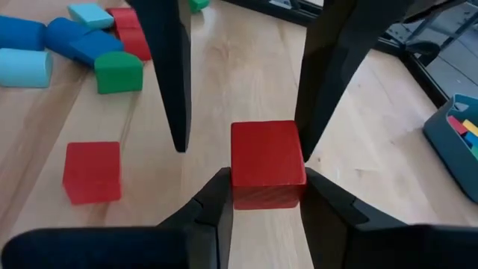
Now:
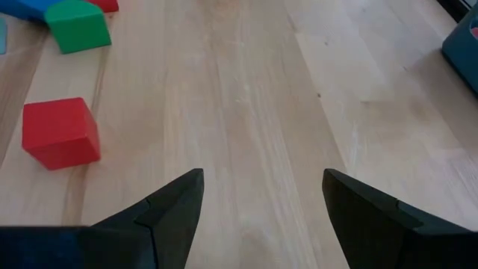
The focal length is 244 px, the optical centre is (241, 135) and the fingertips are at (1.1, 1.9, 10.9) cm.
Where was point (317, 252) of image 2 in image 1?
out of view
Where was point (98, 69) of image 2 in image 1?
[128, 112]
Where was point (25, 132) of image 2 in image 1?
[67, 168]
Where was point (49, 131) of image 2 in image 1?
[87, 170]
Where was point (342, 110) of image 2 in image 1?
[338, 175]
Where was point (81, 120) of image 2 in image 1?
[116, 164]
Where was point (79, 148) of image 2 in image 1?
[108, 189]
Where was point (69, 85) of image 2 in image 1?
[100, 125]
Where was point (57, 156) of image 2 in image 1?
[86, 193]
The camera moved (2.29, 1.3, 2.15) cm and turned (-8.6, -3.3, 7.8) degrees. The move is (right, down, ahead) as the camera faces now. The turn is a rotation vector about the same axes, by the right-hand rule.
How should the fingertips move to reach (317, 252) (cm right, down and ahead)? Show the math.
Match in image 1: out of view, so can't triangulate
Depth ≈ 15.7 cm
Right of the camera = (x - centre x) · depth / focal length = (317 - 241) · 15.7 / 244 = 4.9 cm
Down from the camera = (y - centre y) · depth / focal length = (252 - 135) · 15.7 / 244 = 7.5 cm
Offset = (right, down, depth) - fingertips = (4.9, 7.5, 15.7) - (1.1, 1.9, 10.9) = (3.8, 5.6, 4.8) cm
Between the fingers? no
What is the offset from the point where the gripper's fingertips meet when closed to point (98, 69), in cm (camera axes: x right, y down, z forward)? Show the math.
Match in image 1: (128, 112)
Lens distortion: small
Corrected for the turn = (128, 112) rotated by (8.6, 3.3, -7.8) degrees = (138, 90)
Shift in x = 138 - 98 = 40 px
Pixels from centre = 138 - 241 = -103 px
Depth = (focal length · move right - pixels from centre · move ahead) / shift = (244 · 2.29 - (-103) · 2.15) / 40 = (558.76 - (-221.45)) / 40 = 780.21 / 40 = 19.5 cm
Right of the camera = (x - centre x) · depth / focal length = (98 - 241) · 19.5 / 244 = -11.4 cm
Down from the camera = (y - centre y) · depth / focal length = (69 - 135) · 19.5 / 244 = -5.3 cm
Offset = (right, down, depth) - fingertips = (-11.4, -5.3, 19.5) - (1.1, 1.9, 10.9) = (-12.5, -7.2, 8.6) cm
Between the fingers? no
